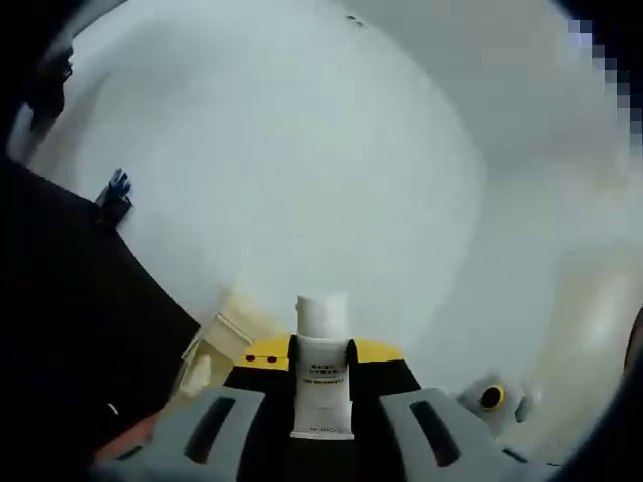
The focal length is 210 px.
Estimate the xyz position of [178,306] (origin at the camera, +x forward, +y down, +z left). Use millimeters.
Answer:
(430, 166, 376)

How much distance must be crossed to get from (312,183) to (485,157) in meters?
1.283

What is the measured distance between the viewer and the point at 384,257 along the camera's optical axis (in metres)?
0.677

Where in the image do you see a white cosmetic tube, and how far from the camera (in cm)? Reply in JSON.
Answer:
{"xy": [322, 373], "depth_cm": 10.0}

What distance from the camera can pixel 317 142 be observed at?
605 millimetres

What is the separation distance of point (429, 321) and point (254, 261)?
71.6 cm

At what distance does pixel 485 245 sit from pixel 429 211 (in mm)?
368

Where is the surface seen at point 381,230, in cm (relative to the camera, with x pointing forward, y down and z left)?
(67.6, -3.7, -18.1)

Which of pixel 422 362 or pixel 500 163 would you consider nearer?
pixel 422 362

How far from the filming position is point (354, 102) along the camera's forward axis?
673mm

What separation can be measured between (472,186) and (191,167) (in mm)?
1300

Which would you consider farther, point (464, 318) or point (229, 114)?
point (464, 318)

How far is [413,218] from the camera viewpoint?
741 mm

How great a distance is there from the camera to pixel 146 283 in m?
0.358

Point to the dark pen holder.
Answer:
[117, 193]

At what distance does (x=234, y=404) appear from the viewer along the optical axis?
0.048m

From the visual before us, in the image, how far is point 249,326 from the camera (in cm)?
31.4

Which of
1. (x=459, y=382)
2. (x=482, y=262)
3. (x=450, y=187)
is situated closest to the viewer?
(x=459, y=382)

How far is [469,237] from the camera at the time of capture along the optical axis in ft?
2.988
